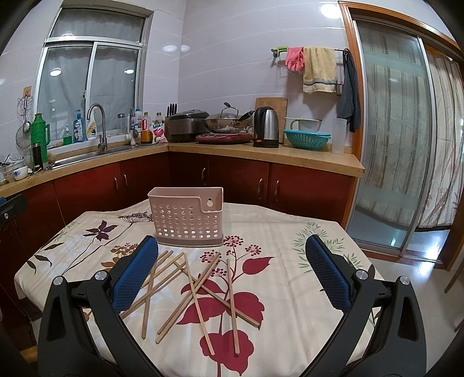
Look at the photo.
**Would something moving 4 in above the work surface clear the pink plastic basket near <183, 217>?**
No.

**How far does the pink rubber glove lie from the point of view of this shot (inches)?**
The camera sees the pink rubber glove at a depth of 36.8 in.

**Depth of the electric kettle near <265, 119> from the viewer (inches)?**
The z-distance from the camera to the electric kettle near <265, 119> is 35.5 in.

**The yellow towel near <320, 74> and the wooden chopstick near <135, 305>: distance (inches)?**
Straight-line distance, the yellow towel near <320, 74> to the wooden chopstick near <135, 305>: 54.3 in.

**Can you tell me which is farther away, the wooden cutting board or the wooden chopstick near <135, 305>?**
Out of the wooden cutting board and the wooden chopstick near <135, 305>, the one further from the camera is the wooden cutting board.

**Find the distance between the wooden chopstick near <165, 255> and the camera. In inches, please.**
The camera sees the wooden chopstick near <165, 255> at a depth of 16.0 in.

